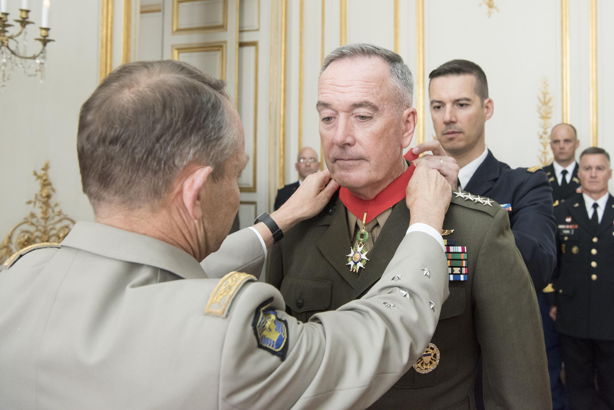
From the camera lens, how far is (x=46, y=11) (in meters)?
2.41

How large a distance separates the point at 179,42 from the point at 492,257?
4.70 meters

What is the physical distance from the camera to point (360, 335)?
2.89ft

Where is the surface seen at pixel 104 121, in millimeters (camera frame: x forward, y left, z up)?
(873, 355, 147)

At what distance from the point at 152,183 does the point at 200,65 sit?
462 cm

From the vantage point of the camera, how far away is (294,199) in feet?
5.36

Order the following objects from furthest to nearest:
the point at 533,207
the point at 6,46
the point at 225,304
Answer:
the point at 6,46
the point at 533,207
the point at 225,304

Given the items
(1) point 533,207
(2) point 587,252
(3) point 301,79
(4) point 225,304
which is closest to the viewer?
(4) point 225,304

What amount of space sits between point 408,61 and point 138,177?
4.48m

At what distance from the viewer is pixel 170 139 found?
877 millimetres

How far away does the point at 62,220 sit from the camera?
9.61 ft

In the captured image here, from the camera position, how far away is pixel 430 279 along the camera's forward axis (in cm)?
104

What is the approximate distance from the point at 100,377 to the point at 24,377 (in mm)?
149

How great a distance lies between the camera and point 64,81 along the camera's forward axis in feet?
9.55

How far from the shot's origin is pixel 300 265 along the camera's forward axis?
1.57 meters

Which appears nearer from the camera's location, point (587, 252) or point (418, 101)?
point (587, 252)

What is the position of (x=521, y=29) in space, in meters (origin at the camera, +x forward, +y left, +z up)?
(4.59, -1.98, 1.61)

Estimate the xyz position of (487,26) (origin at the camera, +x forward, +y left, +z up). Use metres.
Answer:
(4.68, -1.70, 1.68)

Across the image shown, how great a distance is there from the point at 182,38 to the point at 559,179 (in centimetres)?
391

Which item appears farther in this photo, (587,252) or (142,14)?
(142,14)

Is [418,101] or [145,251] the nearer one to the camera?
[145,251]

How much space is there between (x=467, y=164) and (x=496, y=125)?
8.81 feet

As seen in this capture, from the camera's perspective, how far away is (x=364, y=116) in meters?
1.43
